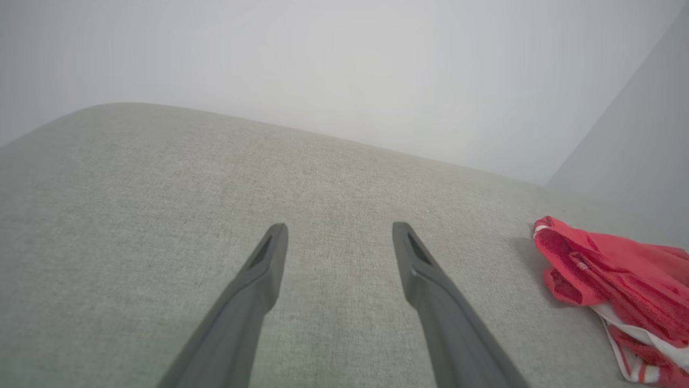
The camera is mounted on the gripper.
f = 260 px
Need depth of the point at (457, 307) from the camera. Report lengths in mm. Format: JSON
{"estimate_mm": 65}
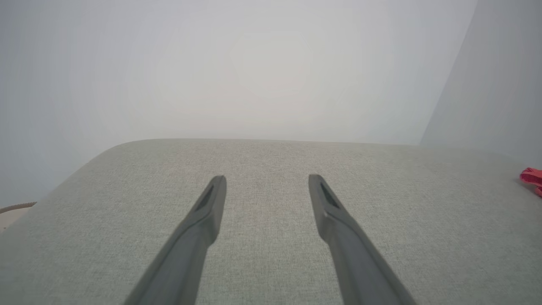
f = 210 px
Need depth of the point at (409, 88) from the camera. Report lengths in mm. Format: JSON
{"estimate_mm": 677}
